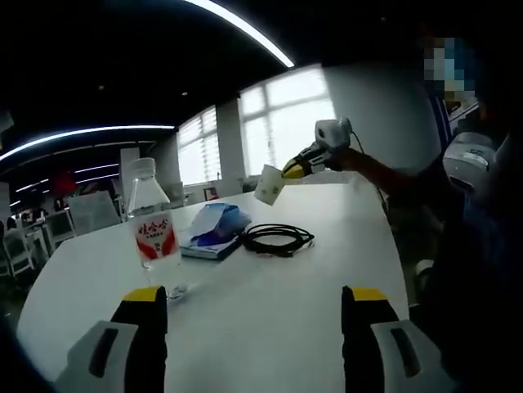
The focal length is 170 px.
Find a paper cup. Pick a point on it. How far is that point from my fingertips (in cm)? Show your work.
Where the fingertips would meet: at (256, 274), depth ≈ 12.4 cm
Paper cup: at (271, 183), depth ≈ 39.5 cm
Forward = object depth - fingertip depth = 39.5 - 12.4 = 27.1 cm
Right of the fingertips ≈ 3.0 cm
Down from the fingertips ≈ -10.6 cm
Distance = √(forward² + right² + down²) = √(27.1² + 3.0² + (-10.6)²) = 29.3 cm
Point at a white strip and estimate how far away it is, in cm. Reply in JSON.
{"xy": [126, 127], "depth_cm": 286.0}
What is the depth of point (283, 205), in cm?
77.2
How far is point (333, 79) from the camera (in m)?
1.93
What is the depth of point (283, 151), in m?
2.77
